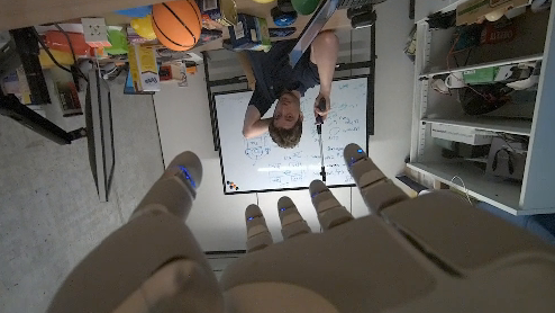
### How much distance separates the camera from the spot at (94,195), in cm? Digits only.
135.8

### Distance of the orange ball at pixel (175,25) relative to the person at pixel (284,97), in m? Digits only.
0.960

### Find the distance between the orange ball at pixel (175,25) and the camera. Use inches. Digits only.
20.8

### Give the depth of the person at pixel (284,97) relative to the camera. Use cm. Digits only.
145.2

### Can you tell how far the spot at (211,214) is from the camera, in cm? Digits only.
240.4

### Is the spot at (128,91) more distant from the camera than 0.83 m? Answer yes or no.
yes

